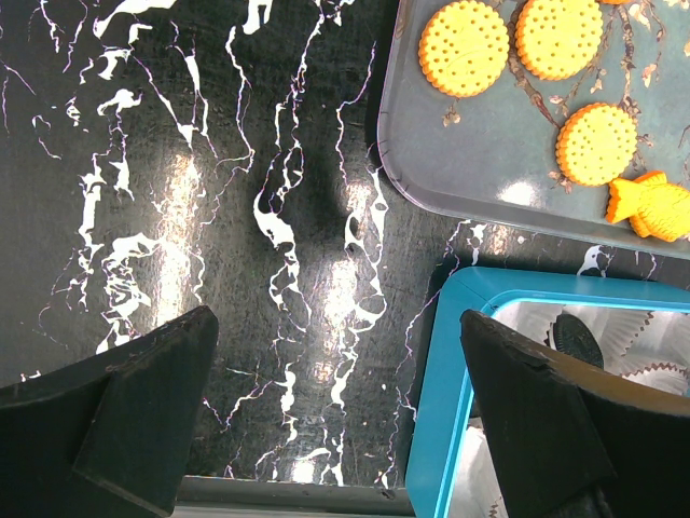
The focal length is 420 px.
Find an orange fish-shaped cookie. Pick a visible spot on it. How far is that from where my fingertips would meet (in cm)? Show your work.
Where the fingertips would meet: pixel (341, 317), depth ≈ 14.9 cm
Orange fish-shaped cookie: pixel (654, 204), depth ≈ 25.8 cm
Ahead = object depth − fingertip depth = 25.8 − 14.9 = 10.9 cm
Right of the fingertips ≈ 19.4 cm
Down from the fingertips ≈ -5.6 cm
Straight-line distance = √(ahead² + right² + down²) = √(10.9² + 19.4² + (-5.6)²) = 22.9 cm
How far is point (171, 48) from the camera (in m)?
0.215
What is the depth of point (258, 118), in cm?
22.9
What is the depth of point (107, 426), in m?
0.079
